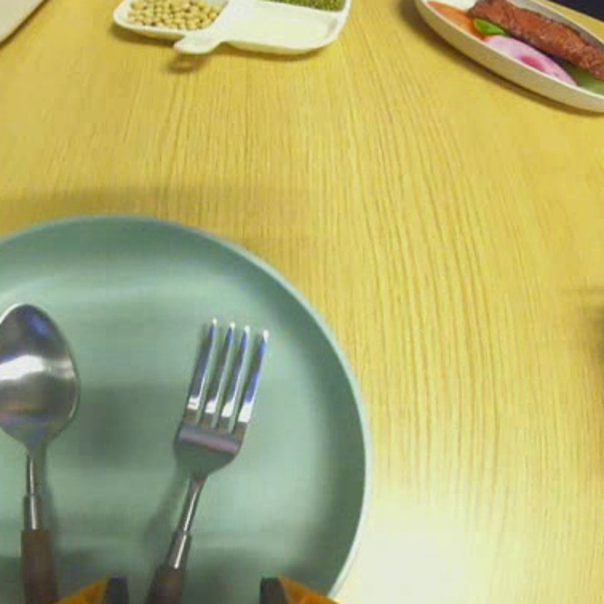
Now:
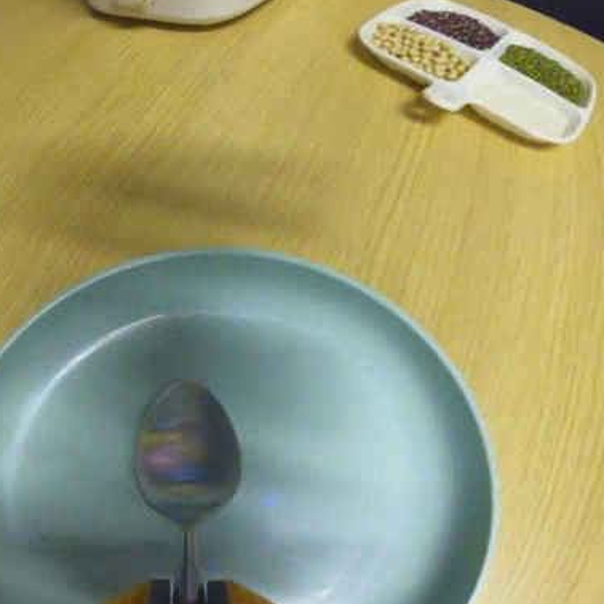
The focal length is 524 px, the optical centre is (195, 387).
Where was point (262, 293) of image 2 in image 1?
[72, 253]
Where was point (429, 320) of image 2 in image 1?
[235, 236]
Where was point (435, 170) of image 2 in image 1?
[207, 107]
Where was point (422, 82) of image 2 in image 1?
[175, 38]
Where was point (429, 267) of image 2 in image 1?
[221, 192]
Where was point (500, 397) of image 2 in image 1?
[332, 280]
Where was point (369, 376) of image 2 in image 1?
[189, 291]
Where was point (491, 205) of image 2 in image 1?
[268, 121]
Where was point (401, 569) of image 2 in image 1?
[294, 464]
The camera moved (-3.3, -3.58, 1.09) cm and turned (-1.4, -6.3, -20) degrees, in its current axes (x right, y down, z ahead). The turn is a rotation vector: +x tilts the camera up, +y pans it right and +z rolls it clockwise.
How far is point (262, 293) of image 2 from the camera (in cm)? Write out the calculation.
Match in image 1: (72, 253)
Lens distortion: too large to triangulate
Estimated depth ≈ 20.2 cm
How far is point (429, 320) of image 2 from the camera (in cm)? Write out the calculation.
Match in image 1: (235, 236)
Lens distortion: too large to triangulate
Estimated depth ≈ 21.3 cm
